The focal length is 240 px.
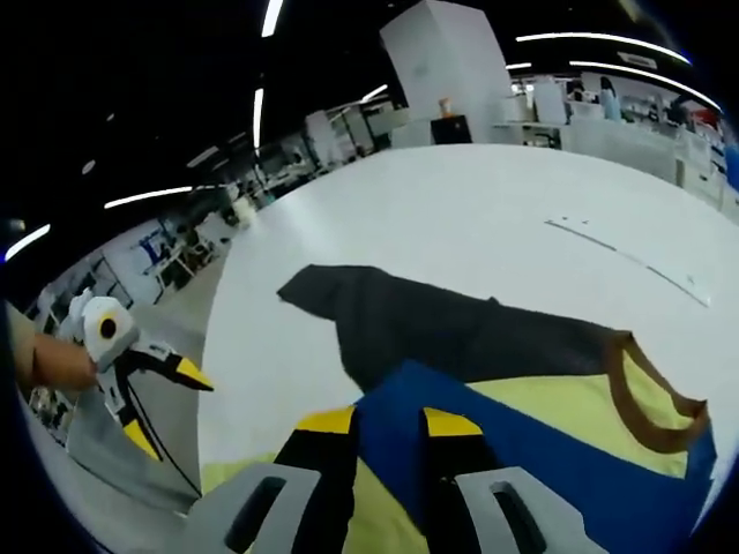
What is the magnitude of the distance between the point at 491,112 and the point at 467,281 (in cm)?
265.7

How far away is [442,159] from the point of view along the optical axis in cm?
77.2

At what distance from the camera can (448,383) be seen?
173mm

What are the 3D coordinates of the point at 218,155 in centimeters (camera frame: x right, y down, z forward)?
(-334.7, -290.6, 361.7)

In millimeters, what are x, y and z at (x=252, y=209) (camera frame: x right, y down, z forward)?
(-704, -473, 1151)

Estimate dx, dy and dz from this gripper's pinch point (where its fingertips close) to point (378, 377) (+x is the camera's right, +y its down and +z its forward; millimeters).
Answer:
(-14, 14, 73)

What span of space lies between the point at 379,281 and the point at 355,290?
0.107ft

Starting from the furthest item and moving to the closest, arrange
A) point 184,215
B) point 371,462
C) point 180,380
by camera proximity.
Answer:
point 184,215 > point 180,380 > point 371,462

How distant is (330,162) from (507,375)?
18.162 ft

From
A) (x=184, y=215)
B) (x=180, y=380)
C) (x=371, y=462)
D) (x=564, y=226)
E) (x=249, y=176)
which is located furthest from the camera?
(x=249, y=176)

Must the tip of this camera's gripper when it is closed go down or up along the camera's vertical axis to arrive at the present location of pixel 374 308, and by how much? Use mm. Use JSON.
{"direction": "up", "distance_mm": 41}

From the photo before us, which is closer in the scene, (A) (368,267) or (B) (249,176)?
(A) (368,267)

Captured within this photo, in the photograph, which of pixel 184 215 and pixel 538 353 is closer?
pixel 538 353

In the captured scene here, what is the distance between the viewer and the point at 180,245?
3510mm

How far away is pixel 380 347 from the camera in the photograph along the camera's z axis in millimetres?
223

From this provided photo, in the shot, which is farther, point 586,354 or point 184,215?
point 184,215

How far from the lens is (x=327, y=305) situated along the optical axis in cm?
31.3

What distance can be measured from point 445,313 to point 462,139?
8.612 ft

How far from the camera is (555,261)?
233 millimetres

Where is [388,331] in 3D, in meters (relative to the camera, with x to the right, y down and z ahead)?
(0.007, 0.035, 0.235)

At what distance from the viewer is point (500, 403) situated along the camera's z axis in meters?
0.146

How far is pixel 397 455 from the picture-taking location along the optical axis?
137 millimetres

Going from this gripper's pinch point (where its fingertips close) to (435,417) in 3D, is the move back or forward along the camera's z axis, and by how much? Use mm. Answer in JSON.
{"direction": "back", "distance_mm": 32}

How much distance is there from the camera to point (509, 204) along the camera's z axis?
0.366 meters

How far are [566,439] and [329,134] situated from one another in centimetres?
578.5

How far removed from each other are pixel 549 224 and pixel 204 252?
5.216m

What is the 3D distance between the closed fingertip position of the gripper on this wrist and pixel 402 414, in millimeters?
45
